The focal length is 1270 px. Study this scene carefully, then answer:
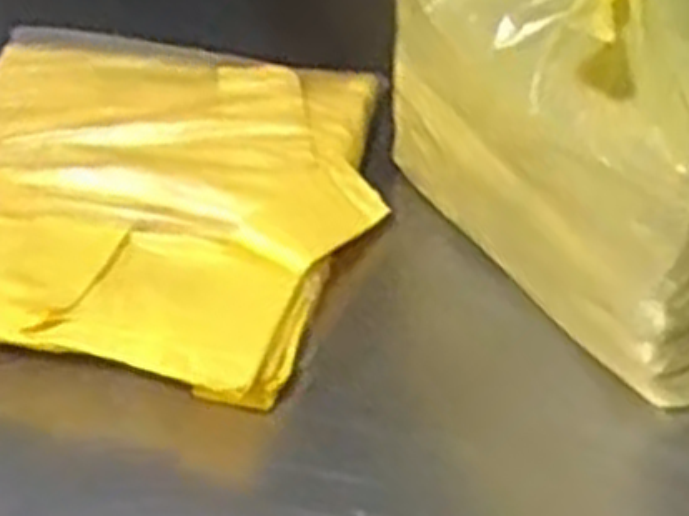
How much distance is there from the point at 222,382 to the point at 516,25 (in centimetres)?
22.6

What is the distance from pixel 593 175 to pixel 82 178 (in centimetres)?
31.1

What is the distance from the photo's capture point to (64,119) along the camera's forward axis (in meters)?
0.771

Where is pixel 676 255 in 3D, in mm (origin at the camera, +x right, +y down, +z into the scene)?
(145, -1, 562)

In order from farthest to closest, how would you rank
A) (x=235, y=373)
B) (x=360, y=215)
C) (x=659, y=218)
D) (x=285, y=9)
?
1. (x=285, y=9)
2. (x=360, y=215)
3. (x=235, y=373)
4. (x=659, y=218)

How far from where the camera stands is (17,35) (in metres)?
0.830

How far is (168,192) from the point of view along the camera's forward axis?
0.738m

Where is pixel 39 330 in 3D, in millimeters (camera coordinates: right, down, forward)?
(-156, 37, 647)

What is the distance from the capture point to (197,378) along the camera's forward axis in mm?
638

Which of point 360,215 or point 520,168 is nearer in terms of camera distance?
point 520,168

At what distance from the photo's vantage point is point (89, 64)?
32.01 inches

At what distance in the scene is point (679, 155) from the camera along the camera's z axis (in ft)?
1.774

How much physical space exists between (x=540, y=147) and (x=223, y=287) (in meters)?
0.191

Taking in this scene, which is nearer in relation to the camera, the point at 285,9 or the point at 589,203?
the point at 589,203

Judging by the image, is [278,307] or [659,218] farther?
[278,307]

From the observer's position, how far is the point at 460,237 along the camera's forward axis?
2.439ft

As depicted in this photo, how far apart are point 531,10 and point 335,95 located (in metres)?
0.203

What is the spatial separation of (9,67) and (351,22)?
651mm

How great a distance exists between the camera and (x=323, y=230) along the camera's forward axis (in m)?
0.720

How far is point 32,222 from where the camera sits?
28.05 inches

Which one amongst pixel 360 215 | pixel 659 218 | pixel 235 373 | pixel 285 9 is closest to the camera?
pixel 659 218

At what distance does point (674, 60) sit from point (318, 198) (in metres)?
0.254

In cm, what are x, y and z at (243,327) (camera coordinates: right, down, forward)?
(-5.2, 3.6, 65.6)
